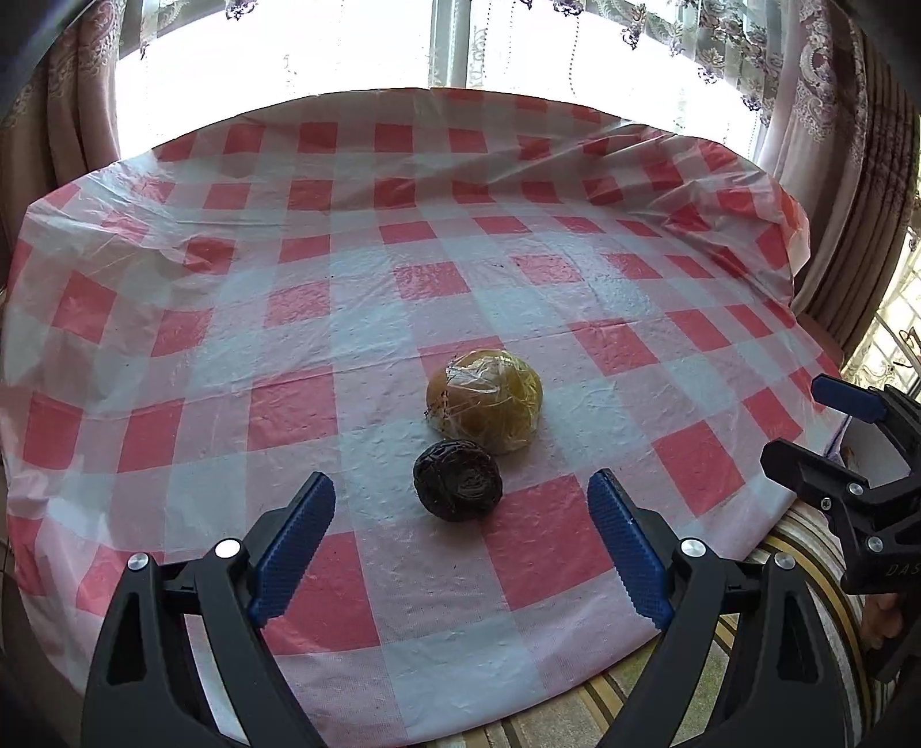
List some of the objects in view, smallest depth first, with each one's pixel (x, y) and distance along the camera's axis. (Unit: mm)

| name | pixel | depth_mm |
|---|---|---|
| dark brown dried mushroom | [455, 480] | 148 |
| plastic-wrapped yellow bun | [492, 399] | 171 |
| red checkered tablecloth | [210, 320] | 250 |

